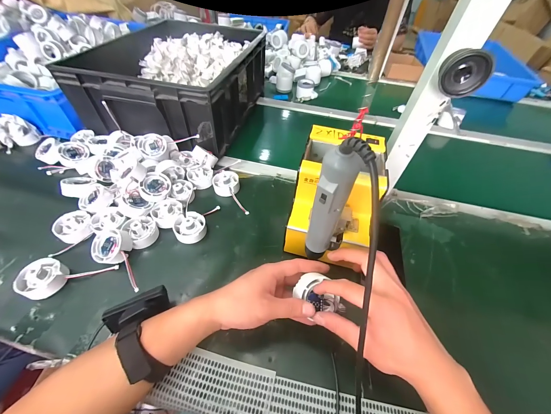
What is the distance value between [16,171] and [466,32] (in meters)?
0.952

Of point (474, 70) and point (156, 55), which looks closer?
point (474, 70)

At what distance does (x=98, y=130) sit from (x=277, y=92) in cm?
58.9

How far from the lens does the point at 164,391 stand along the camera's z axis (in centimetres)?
27.0

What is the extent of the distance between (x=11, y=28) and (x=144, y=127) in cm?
63.2

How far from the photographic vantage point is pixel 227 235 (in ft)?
1.385

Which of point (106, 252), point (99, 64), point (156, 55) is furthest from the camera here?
point (156, 55)

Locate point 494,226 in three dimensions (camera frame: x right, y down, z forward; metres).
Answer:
(0.425, 0.038, 0.453)

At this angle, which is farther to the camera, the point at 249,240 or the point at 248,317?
the point at 249,240

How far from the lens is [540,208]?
0.880m

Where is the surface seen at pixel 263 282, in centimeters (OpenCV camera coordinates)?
(-1.3, 8.8, 27.3)

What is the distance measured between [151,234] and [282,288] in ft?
0.817

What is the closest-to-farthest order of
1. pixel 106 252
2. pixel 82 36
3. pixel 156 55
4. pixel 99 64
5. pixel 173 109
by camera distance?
1. pixel 106 252
2. pixel 173 109
3. pixel 99 64
4. pixel 156 55
5. pixel 82 36

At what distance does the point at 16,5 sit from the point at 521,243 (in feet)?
5.087

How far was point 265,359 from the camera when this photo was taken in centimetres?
30.4

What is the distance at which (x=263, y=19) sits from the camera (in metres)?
1.863

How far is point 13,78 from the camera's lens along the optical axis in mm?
616

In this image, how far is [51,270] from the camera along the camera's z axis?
1.136 feet

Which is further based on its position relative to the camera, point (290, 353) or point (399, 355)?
point (290, 353)

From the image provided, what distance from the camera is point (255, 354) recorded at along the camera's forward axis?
1.012 feet

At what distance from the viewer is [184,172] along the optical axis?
20.14 inches

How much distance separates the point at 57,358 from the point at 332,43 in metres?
1.353

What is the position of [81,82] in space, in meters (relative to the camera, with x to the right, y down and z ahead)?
(-0.391, -0.251, 0.471)
